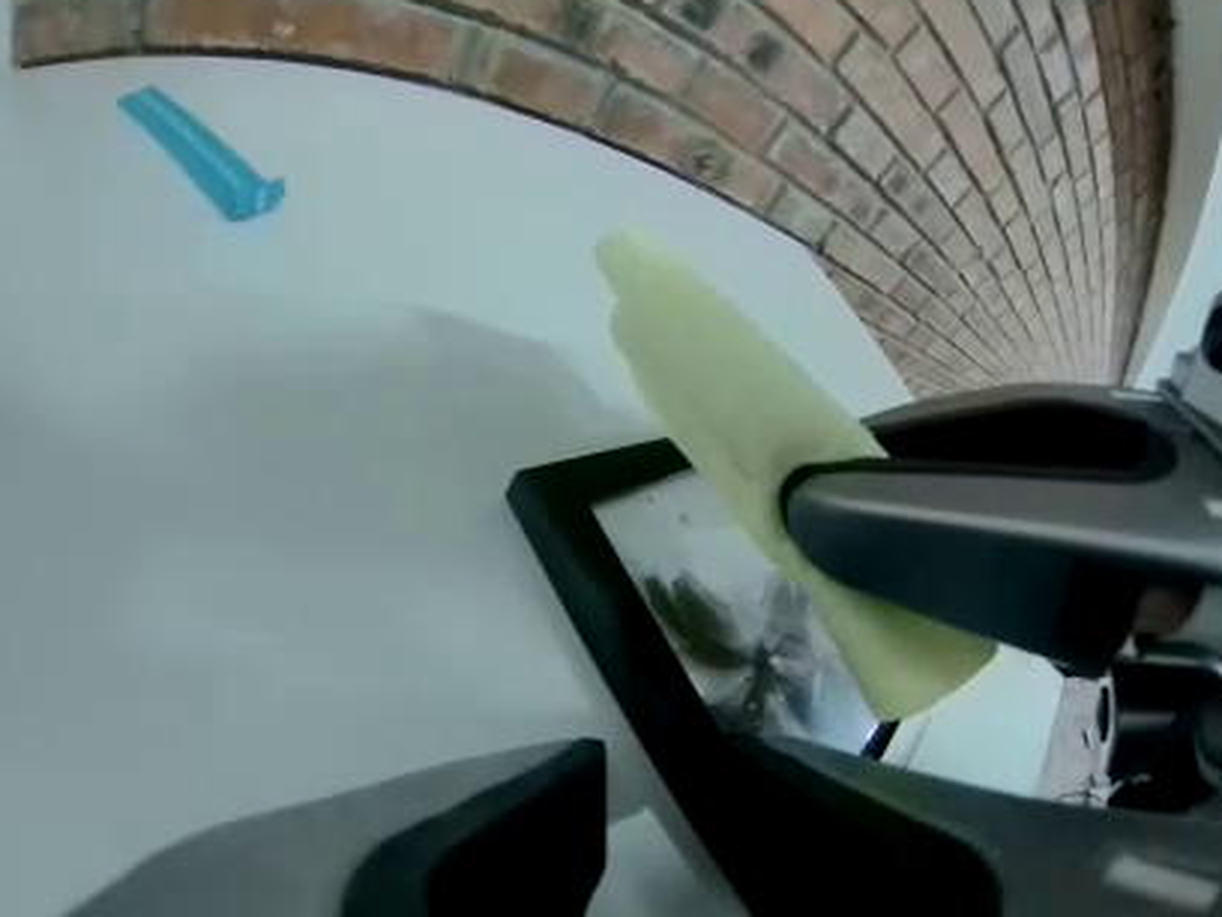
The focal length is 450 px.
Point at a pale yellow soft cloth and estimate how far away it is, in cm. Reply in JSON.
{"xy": [732, 397], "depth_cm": 10.3}
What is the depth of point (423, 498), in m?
0.111
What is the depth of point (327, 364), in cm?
11.2
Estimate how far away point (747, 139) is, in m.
0.378
